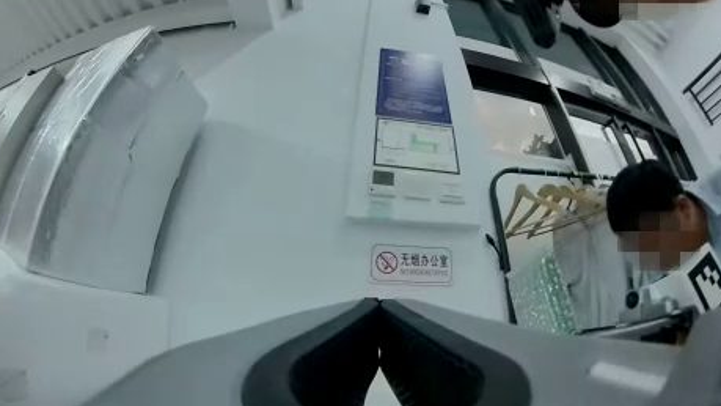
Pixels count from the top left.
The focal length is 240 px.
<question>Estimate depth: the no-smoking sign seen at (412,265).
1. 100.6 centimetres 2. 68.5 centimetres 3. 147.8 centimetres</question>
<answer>2.</answer>
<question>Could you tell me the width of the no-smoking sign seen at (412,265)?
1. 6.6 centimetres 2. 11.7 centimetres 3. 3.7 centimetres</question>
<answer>2.</answer>
